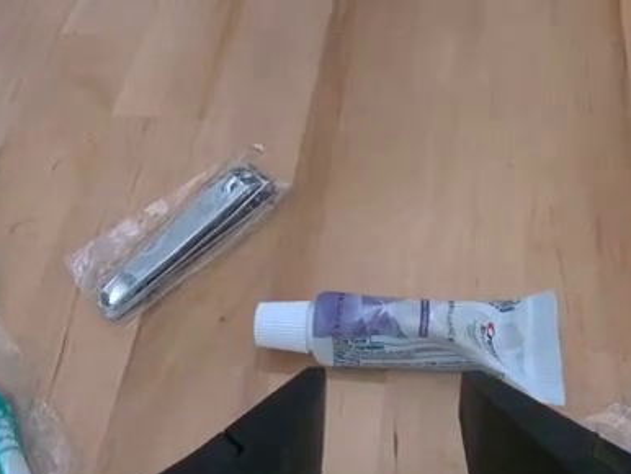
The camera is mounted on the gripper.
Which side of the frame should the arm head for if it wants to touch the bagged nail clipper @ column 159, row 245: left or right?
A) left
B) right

A)

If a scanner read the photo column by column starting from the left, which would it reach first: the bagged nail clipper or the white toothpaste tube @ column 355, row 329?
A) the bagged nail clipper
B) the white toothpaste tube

A)

